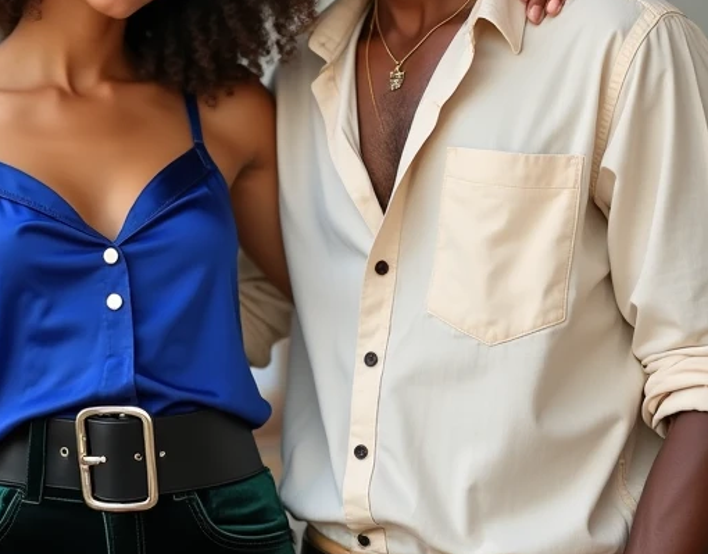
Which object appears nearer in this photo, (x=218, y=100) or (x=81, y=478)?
(x=81, y=478)

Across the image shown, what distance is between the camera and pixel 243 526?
1773 millimetres

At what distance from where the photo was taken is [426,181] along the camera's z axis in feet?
6.04

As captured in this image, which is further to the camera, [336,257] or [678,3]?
[678,3]

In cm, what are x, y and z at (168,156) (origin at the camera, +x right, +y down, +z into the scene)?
(-22, -14, 184)

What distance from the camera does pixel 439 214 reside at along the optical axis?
183cm

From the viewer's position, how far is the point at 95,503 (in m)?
1.67

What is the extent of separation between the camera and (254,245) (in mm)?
2062

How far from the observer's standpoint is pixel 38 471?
1.67 metres

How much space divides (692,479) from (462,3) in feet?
2.08

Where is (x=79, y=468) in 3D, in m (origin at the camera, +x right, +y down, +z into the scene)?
(-0.29, 0.21, 1.67)

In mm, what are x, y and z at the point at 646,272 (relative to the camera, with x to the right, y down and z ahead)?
(318, -6, 1745)

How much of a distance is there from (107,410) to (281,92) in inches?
22.1

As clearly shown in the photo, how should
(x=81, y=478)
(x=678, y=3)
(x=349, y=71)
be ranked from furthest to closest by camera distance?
(x=678, y=3), (x=349, y=71), (x=81, y=478)

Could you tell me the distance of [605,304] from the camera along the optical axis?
1.83 meters

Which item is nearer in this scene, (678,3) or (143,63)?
(143,63)

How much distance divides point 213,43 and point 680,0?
292cm

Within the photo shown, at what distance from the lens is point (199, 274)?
179 cm

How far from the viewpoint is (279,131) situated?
2012mm

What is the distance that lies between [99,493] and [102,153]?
395 millimetres

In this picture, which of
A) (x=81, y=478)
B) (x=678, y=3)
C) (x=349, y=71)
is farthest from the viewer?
(x=678, y=3)

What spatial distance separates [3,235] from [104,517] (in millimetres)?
322

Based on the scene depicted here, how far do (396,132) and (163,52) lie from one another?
0.32 metres
